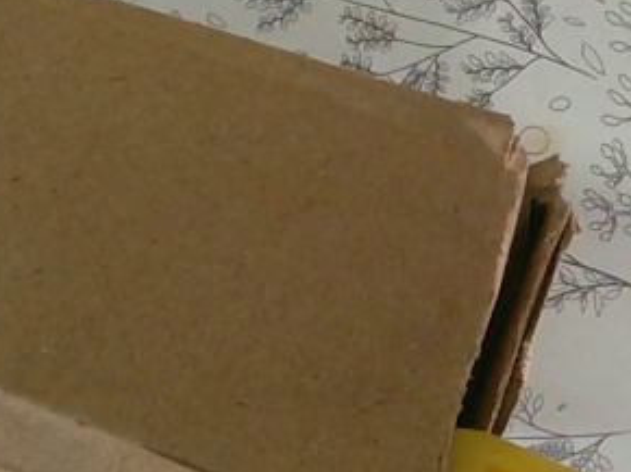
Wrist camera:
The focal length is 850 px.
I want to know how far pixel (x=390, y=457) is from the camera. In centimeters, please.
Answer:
8.6 centimetres
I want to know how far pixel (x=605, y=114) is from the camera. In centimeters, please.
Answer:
24.5 centimetres
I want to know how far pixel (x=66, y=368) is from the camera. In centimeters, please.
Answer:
9.9 centimetres
